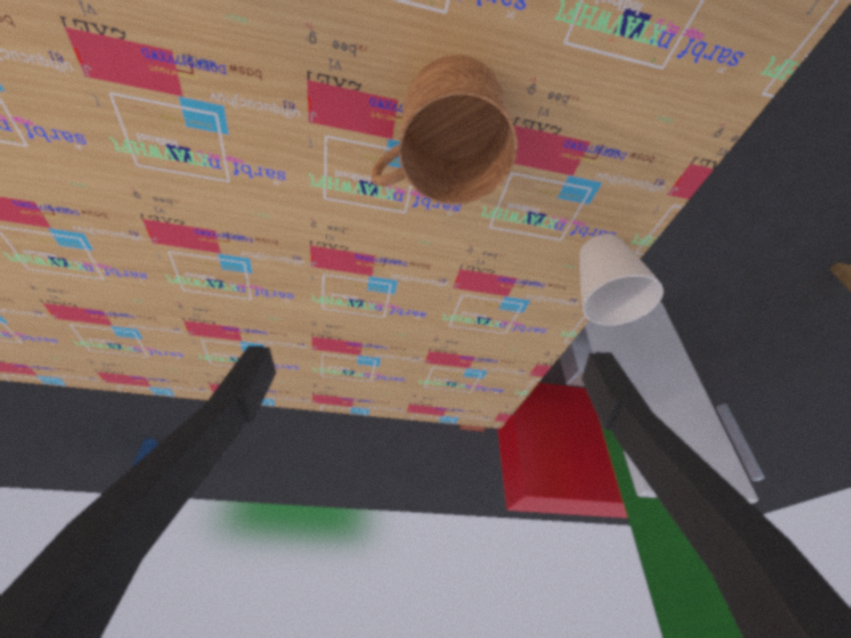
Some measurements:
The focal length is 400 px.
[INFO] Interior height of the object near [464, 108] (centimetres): 7.7
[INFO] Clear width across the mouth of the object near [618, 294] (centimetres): 8.3
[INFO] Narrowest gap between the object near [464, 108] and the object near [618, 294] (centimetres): 17.2
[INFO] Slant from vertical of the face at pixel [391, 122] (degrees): 90
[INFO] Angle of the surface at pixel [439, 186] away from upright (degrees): 1
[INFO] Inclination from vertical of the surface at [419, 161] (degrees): 1
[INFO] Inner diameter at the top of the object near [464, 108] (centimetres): 9.5
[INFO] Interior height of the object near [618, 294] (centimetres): 8.4
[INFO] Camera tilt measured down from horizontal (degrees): 40
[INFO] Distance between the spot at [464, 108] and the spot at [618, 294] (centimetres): 29.8
